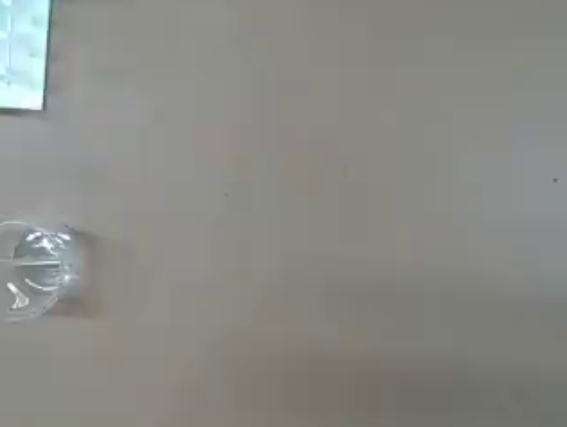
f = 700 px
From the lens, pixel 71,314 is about 62.1 centimeters away.
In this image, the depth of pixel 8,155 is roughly 61.3 centimeters.
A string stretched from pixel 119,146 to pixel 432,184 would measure 28.5 centimeters.
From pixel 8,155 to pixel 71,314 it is 15.4 centimeters.
